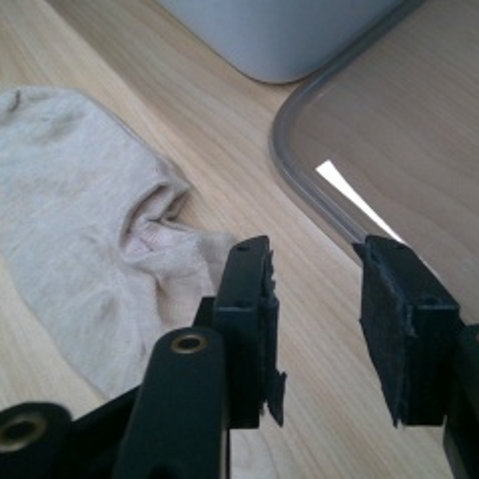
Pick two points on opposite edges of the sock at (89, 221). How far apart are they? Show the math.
Physical size ≈ 9.0 cm
Endpoints: (14, 282), (166, 159)
Apparent size = √((166 − 14)² + (282 − 159)²) = 196 px
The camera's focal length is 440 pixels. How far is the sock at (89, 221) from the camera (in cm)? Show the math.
Depth = focal length × physical size ÷ apparent size = 440 × 9.0 ÷ 196 = 20.2 cm
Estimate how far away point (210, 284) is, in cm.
18.3
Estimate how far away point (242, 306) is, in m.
0.074
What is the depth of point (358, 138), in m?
0.198
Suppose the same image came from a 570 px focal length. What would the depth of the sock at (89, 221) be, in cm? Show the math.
Depth = focal length × physical size ÷ apparent size = 570 × 9.0 ÷ 196 = 26.2 cm
